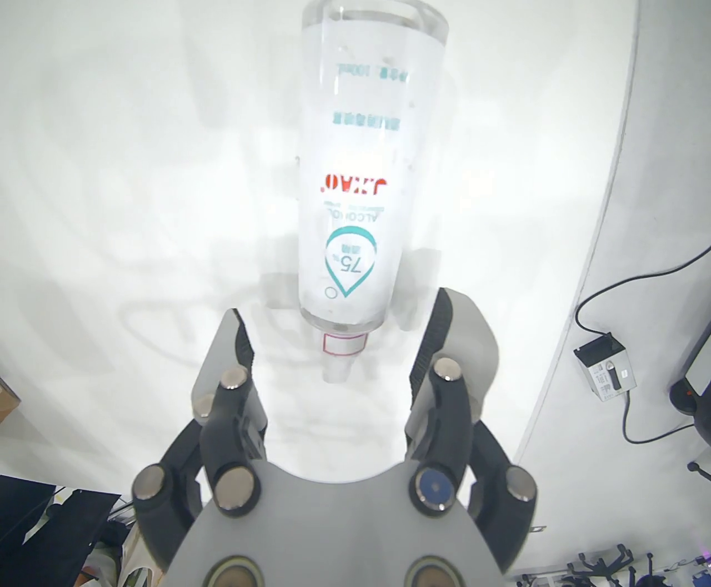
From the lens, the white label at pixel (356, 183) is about 7.7 cm away.
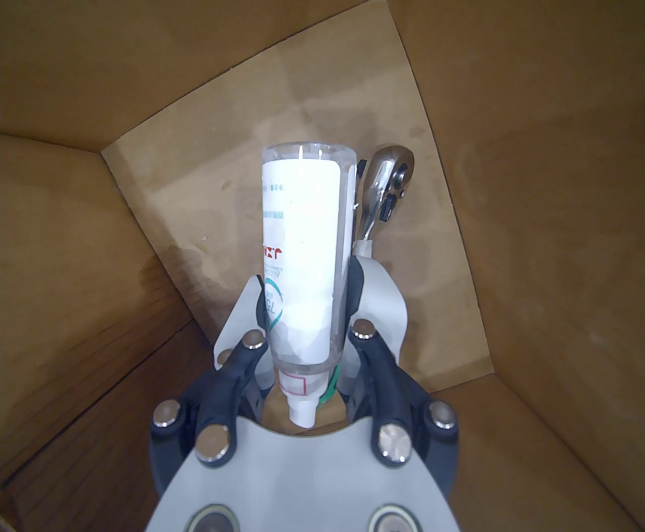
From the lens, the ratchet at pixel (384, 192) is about 13.4 cm away.
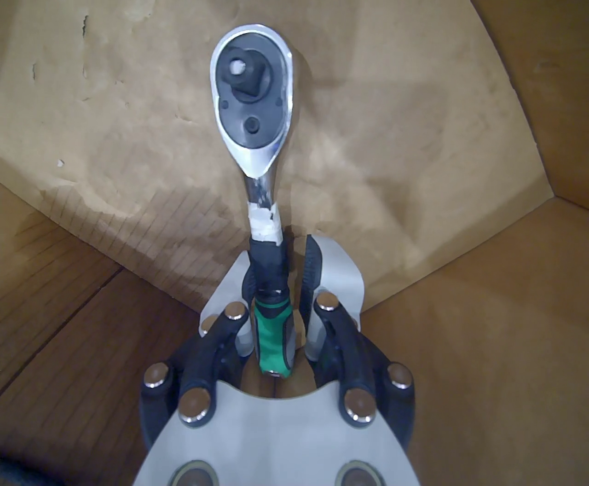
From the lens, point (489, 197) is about 10.6 cm away.
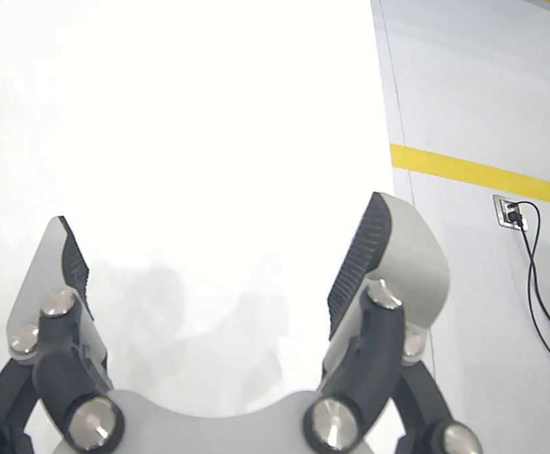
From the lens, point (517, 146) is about 128.2 cm away.
